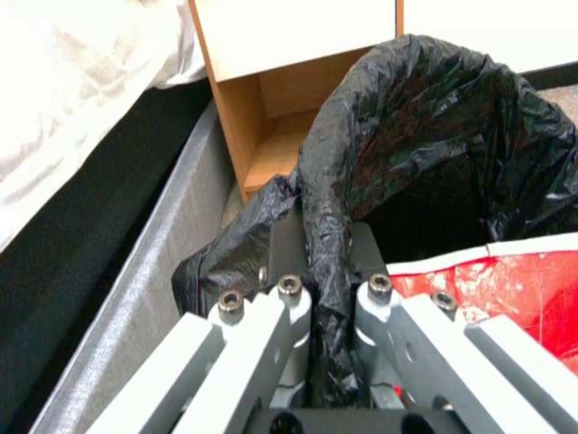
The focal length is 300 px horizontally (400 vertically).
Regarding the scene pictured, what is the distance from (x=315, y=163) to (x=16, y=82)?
0.338m

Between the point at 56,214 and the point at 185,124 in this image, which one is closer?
the point at 56,214

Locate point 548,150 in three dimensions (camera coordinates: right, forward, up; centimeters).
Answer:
(15.8, 17.5, 3.0)

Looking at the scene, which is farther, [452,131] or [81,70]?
[81,70]

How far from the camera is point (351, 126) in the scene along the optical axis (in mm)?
134

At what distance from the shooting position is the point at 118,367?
1.297ft

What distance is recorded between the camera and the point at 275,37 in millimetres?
560

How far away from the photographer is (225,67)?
0.604 m

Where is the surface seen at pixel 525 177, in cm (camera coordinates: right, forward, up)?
(15.2, 18.4, 1.9)

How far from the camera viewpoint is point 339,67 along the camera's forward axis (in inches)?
34.69

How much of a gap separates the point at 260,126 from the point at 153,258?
0.512 metres

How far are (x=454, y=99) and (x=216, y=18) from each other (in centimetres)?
51.1

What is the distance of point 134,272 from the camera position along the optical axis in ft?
1.489

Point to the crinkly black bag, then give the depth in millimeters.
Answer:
[433, 132], 177 millimeters

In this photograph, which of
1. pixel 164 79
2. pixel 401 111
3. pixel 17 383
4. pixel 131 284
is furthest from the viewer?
pixel 164 79

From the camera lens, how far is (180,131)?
64.7 centimetres

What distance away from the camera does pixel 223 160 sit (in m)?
0.792

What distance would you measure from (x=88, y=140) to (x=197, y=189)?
11.21 inches
